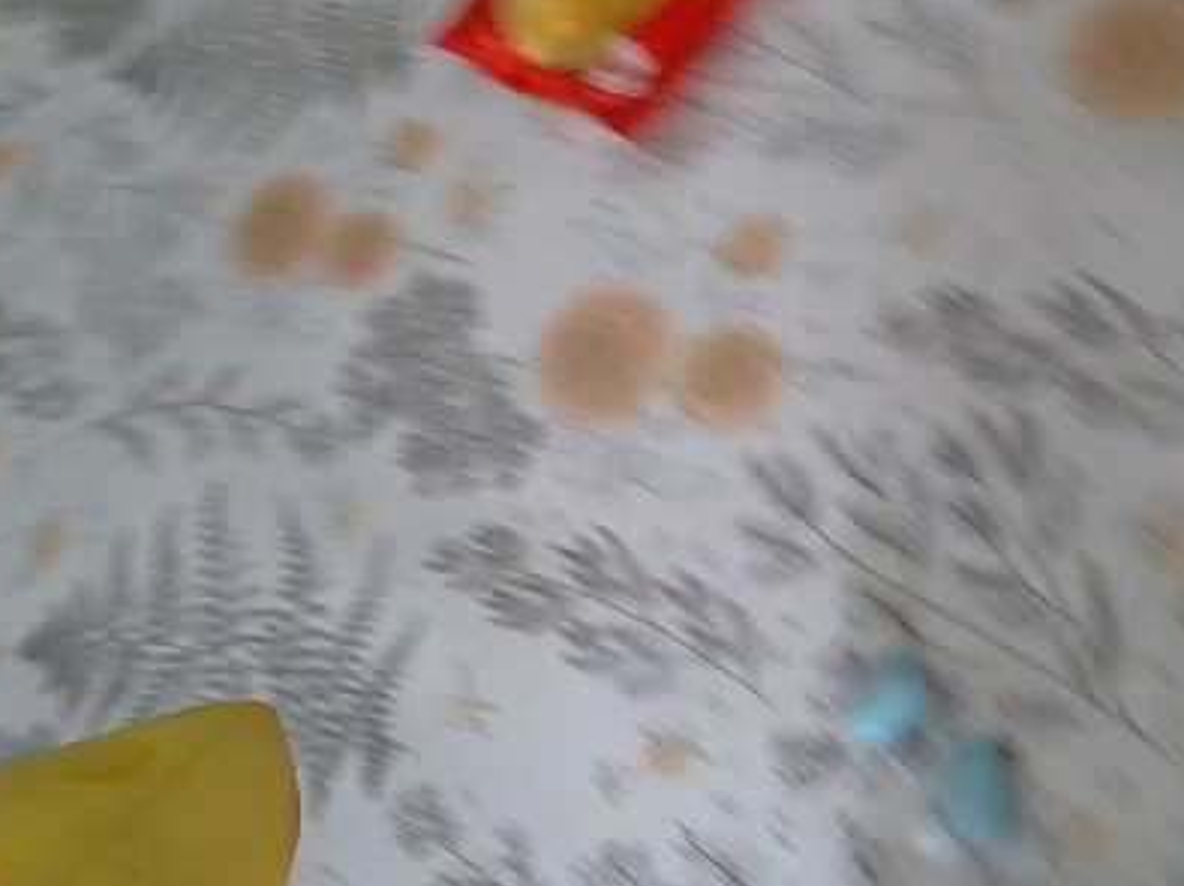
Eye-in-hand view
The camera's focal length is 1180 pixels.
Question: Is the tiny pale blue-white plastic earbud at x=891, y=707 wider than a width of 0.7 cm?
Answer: yes

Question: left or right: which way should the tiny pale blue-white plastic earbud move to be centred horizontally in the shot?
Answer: left

